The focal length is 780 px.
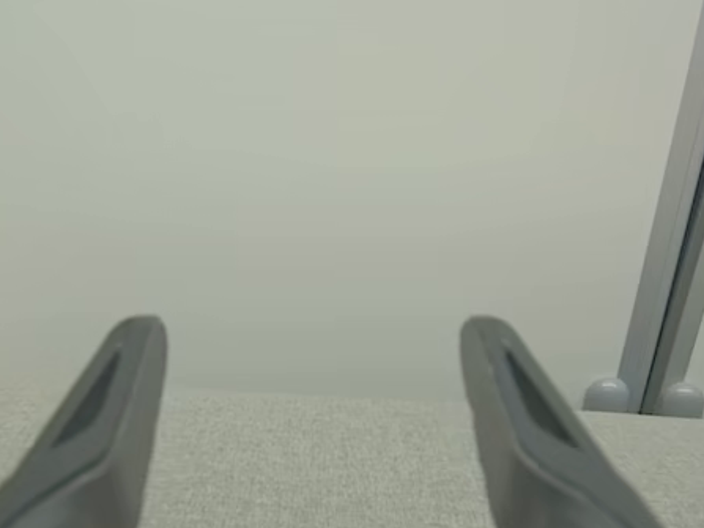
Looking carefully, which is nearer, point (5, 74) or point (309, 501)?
point (309, 501)

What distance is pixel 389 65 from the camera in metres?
0.646

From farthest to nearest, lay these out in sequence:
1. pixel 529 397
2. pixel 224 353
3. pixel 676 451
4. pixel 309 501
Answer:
pixel 224 353 → pixel 676 451 → pixel 309 501 → pixel 529 397

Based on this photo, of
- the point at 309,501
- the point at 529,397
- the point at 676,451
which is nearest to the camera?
the point at 529,397

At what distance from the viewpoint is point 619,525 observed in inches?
2.84

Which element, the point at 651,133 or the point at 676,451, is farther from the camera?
the point at 651,133

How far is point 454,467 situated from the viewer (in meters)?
0.376

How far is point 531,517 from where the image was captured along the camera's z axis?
0.259 ft

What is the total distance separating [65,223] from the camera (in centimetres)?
71.1

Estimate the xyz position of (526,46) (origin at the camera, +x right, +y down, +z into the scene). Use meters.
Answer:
(0.143, -0.177, 0.636)

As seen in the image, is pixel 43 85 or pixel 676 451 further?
pixel 43 85

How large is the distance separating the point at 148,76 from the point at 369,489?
441mm

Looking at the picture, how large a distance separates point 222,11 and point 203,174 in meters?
0.139

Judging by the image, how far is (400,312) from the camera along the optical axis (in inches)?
28.60

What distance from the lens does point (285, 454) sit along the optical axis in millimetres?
380

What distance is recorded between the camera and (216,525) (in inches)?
12.72

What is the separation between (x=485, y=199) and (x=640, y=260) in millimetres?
152

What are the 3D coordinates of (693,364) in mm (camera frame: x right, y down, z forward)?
(327, 96, 741)

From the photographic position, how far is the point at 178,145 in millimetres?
679

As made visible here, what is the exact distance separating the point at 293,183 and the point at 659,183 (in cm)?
31.6

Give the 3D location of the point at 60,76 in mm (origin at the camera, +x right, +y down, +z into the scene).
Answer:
(-249, -162, 663)

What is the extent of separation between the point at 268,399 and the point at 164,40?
0.354 meters

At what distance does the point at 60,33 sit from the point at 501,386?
2.138 feet
